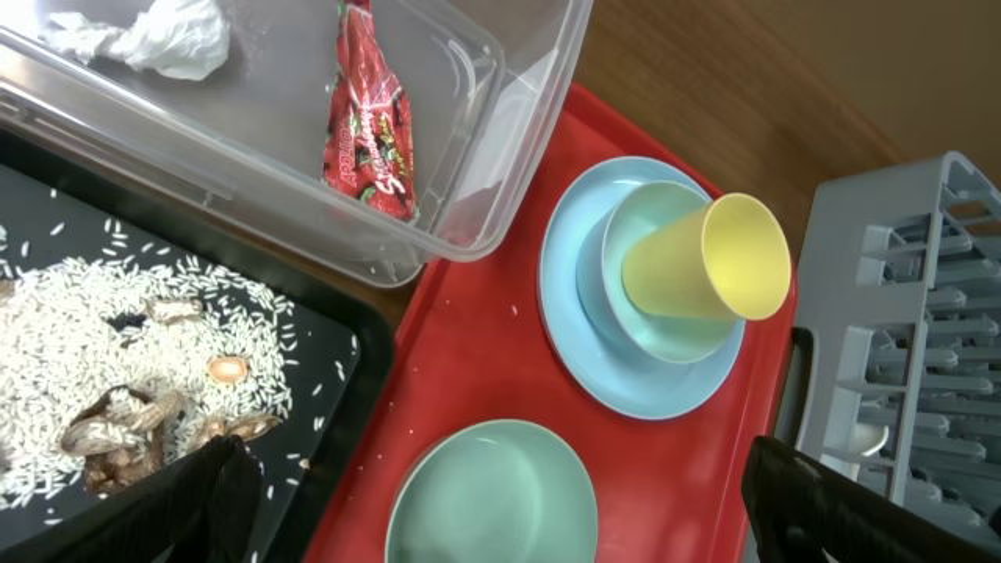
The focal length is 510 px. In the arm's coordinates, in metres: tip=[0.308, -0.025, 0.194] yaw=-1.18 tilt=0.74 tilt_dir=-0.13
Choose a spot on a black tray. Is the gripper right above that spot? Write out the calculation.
Black tray: at (335, 318)
Going straight down, the gripper lands at: (341, 398)
Error right in the picture ~ -0.006 m
Error up in the picture ~ 0.044 m
Picture right, in the arm's axes = (cos(yaw), sin(yaw)) = (cos(-1.18), sin(-1.18)) = (0.381, -0.925)
Picture up, in the arm's axes = (-sin(yaw), cos(yaw)) = (0.925, 0.381)
Move = error right * picture right + error up * picture up = -0.006 * (0.381, -0.925) + 0.044 * (0.925, 0.381) = (0.038, 0.022) m
Goal = tip + move = (0.308, -0.025) + (0.038, 0.022) = (0.346, -0.003) m
Length of the move = sqrt(0.038**2 + 0.022**2) = 0.044 m
Lined up (within 0.02 m)? 0.044 >= 0.02, so no
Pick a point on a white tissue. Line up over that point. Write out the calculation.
White tissue: at (175, 41)
Going straight down, the gripper lands at: (341, 398)
Error right in the picture ~ -0.093 m
Error up in the picture ~ 0.169 m
Picture right, in the arm's axes = (cos(yaw), sin(yaw)) = (cos(-1.18), sin(-1.18)) = (0.381, -0.925)
Picture up, in the arm's axes = (-sin(yaw), cos(yaw)) = (0.925, 0.381)
Move = error right * picture right + error up * picture up = -0.093 * (0.381, -0.925) + 0.169 * (0.925, 0.381) = (0.121, 0.150) m
Goal = tip + move = (0.308, -0.025) + (0.121, 0.150) = (0.429, 0.125) m
Length of the move = sqrt(0.121**2 + 0.150**2) = 0.193 m
Lined up before the move (within 0.02 m)? 0.193 >= 0.02, so no
